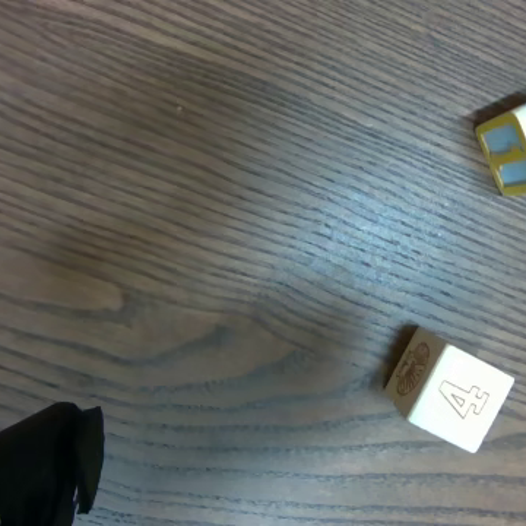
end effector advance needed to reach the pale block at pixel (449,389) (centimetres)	5.7
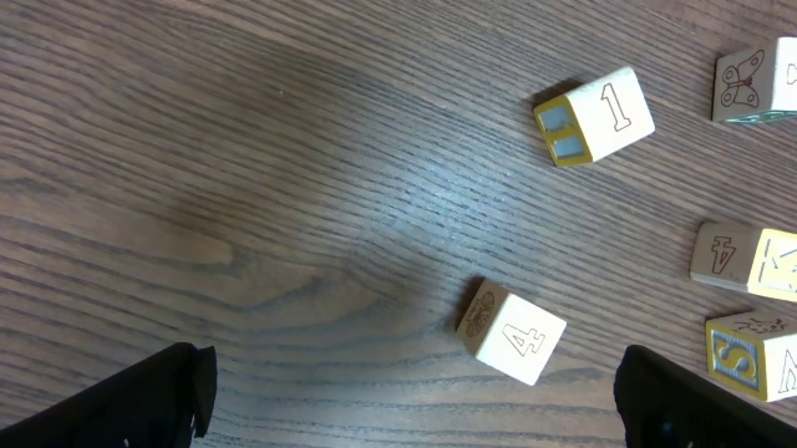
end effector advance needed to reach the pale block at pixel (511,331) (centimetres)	5.7
